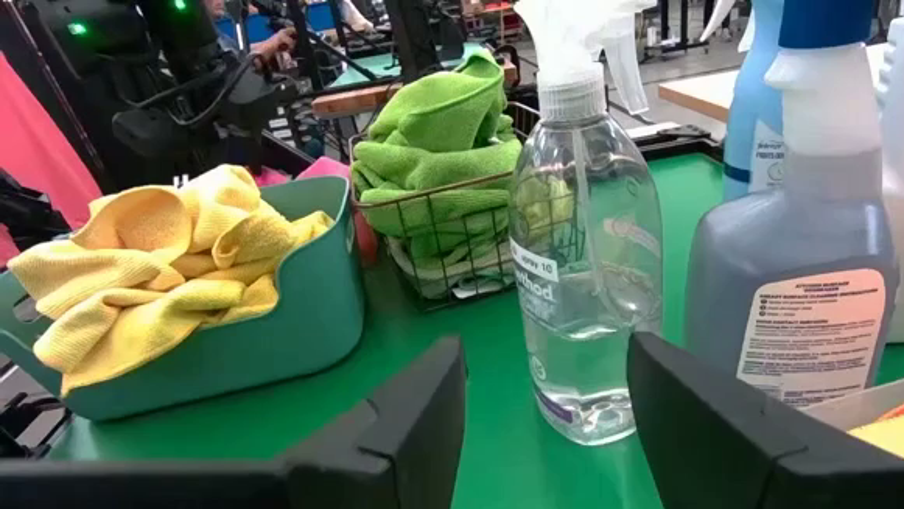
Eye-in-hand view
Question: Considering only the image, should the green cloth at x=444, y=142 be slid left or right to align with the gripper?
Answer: right

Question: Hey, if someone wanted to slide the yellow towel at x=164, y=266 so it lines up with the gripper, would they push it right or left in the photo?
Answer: right

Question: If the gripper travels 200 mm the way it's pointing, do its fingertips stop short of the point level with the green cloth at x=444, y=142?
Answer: yes

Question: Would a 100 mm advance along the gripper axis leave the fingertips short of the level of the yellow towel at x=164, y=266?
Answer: yes

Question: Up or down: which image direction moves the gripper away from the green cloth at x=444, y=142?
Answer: down

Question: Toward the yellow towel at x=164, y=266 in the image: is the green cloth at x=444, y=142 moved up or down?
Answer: down

